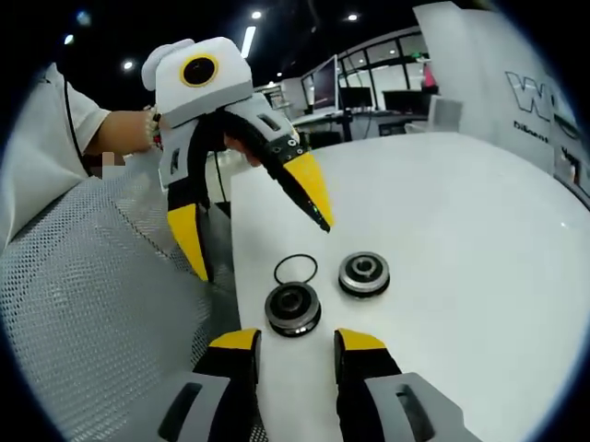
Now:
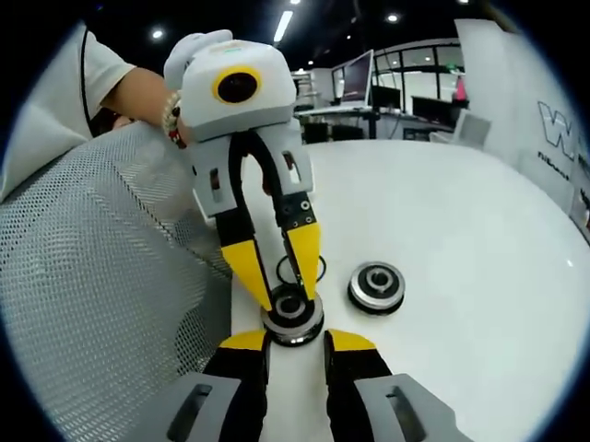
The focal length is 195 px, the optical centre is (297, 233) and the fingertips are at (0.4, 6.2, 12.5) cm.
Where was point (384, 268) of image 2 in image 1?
[368, 256]
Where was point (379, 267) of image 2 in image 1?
[363, 256]
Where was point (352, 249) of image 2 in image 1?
[338, 244]
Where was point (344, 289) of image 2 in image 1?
[335, 279]
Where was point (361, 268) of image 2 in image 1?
[348, 259]
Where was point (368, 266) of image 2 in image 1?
[353, 257]
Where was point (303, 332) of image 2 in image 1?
[303, 321]
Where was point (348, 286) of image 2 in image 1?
[338, 277]
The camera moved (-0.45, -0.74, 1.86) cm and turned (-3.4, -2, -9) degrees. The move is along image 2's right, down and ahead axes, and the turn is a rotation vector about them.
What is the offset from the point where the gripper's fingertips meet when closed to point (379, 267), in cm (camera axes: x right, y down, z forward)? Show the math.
Same point in image 1: (363, 256)
Lens distortion: too large to triangulate
Depth ~ 13.6 cm
Right of the camera ~ 6.1 cm
Down from the camera ~ 2.5 cm
Offset = (right, down, depth) - fingertips = (6.1, 2.5, 13.6) - (0.4, 6.2, 12.5) = (5.7, -3.7, 1.1) cm
Is that point where the fingertips would close? no
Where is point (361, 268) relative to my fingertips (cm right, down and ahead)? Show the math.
Same point in image 1: (348, 259)
Lens distortion: too large to triangulate
Depth ~ 13.9 cm
Right of the camera ~ 4.8 cm
Down from the camera ~ 2.6 cm
Offset = (right, down, depth) - fingertips = (4.8, 2.6, 13.9) - (0.4, 6.2, 12.5) = (4.4, -3.6, 1.4) cm
Is that point where the fingertips would close? no
